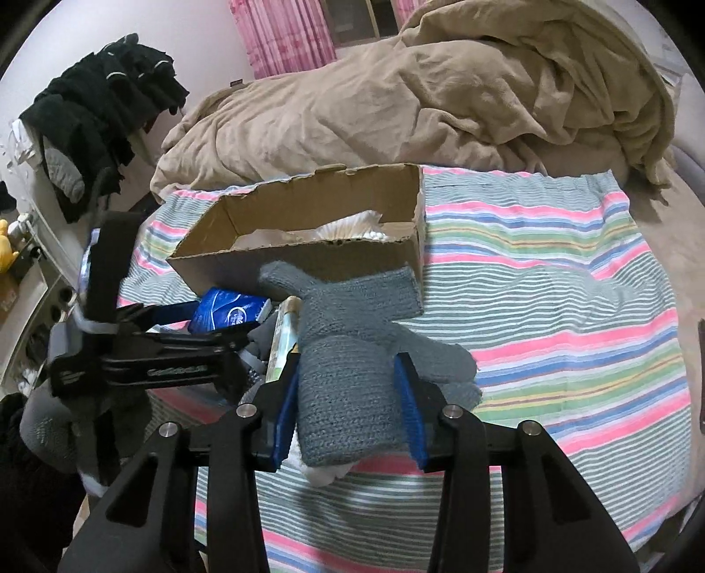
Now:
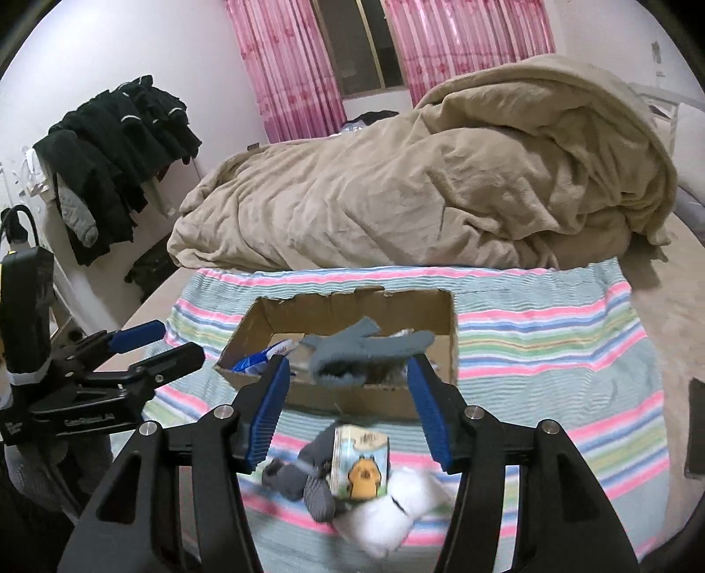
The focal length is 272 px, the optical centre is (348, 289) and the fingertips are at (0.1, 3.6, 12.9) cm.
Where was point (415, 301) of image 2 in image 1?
[379, 178]
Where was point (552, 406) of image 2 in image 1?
[548, 304]
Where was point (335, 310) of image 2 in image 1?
[298, 197]
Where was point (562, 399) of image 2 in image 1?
[560, 299]
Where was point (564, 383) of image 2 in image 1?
[560, 282]
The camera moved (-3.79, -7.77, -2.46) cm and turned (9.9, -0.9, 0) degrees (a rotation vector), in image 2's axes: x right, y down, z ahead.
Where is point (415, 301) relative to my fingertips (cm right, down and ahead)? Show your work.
Same point in image 1: (379, 178)
Lens distortion: too large to triangulate
Depth by eye ≈ 29.4 cm
Right of the camera ≈ 7.4 cm
Down from the camera ≈ 1.4 cm
From the fingertips = (right, down, depth) − fingertips = (7.4, 1.4, 29.4) − (0.1, 3.6, 12.9) = (7.3, -2.2, 16.5) cm
Would closing now pinch that exact spot? no
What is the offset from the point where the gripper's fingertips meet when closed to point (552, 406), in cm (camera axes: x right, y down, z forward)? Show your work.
Same point in image 1: (548, 304)
Lens distortion: too large to triangulate
Depth by eye ≈ 19.6 cm
Right of the camera ≈ 20.3 cm
Down from the camera ≈ 11.7 cm
From the fingertips = (right, down, depth) − fingertips = (20.3, 11.7, 19.6) − (0.1, 3.6, 12.9) = (20.2, 8.1, 6.7) cm
Would closing now pinch that exact spot? no
